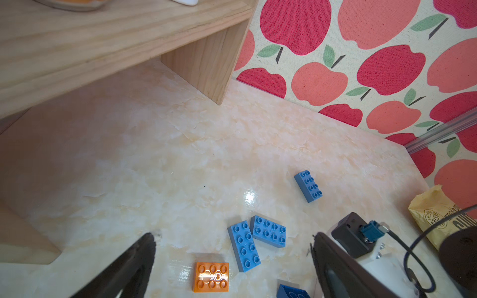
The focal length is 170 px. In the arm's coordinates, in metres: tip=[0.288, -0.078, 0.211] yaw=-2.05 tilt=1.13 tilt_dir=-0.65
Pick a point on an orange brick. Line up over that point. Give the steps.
Orange brick: at (211, 281)
Going straight down, the gripper lands at: (189, 263)
Offset right in the image ≈ 0.031 m
Offset up in the image ≈ -0.020 m
Image right, in the arm's axes = (cos(yaw), sin(yaw)) = (cos(-2.05), sin(-2.05)) = (-0.461, -0.887)
Image up, in the arm's axes = (-sin(yaw), cos(yaw)) = (0.887, -0.461)
Move = offset right × image right + offset up × image up = 0.031 × (-0.461, -0.887) + (-0.020) × (0.887, -0.461) = (-0.032, -0.018) m
Target = tip + move = (0.288, -0.078) + (-0.032, -0.018) = (0.256, -0.096) m
Distance to move = √((-0.032)² + (-0.018)²) = 0.037 m
Lined up already (within 0.02 m)? 0.037 ≥ 0.02, so no
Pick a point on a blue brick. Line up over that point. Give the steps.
Blue brick: at (247, 258)
Going straight down, the gripper lands at: (189, 263)
Offset right in the image ≈ 0.087 m
Offset up in the image ≈ 0.007 m
Image right, in the arm's axes = (cos(yaw), sin(yaw)) = (cos(-2.05), sin(-2.05)) = (-0.461, -0.887)
Image up, in the arm's axes = (-sin(yaw), cos(yaw)) = (0.887, -0.461)
Move = offset right × image right + offset up × image up = 0.087 × (-0.461, -0.887) + 0.007 × (0.887, -0.461) = (-0.034, -0.080) m
Target = tip + move = (0.288, -0.078) + (-0.034, -0.080) = (0.254, -0.158) m
Distance to move = √((-0.034)² + (-0.080)²) = 0.087 m
Lined up already (within 0.02 m)? 0.087 ≥ 0.02, so no
